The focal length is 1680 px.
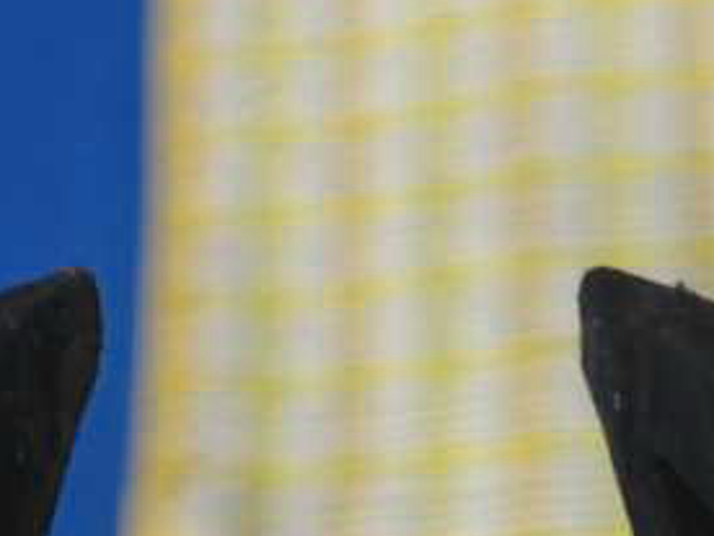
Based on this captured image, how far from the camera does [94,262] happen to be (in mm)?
264

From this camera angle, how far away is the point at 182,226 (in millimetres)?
262

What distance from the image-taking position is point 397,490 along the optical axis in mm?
243

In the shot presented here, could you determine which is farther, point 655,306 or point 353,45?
point 353,45

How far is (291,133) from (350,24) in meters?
0.019

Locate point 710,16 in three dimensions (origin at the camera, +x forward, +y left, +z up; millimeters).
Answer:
(248, -52, 37)

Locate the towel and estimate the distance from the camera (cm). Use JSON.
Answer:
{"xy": [627, 120], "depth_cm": 24.7}

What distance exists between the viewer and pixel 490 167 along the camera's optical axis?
0.251m

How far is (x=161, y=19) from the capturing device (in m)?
0.271

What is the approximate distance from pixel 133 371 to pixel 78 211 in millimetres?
28

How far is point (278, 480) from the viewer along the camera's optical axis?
0.813 feet

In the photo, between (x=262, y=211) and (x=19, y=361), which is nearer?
(x=19, y=361)

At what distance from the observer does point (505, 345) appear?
0.245 m

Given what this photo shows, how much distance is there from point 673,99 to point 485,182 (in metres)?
0.030

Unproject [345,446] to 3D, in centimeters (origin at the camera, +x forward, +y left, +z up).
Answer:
(24.7, 0.2, -2.6)

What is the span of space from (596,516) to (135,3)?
111 millimetres

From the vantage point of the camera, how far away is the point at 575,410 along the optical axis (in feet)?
0.787
